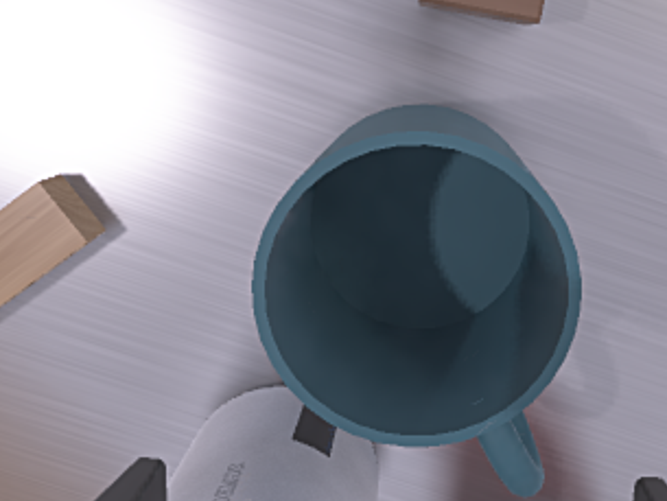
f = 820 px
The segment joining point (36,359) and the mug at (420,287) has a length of 13.5 centimetres.
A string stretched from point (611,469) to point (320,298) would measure 12.2 centimetres.
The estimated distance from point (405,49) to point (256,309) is 10.4 centimetres.
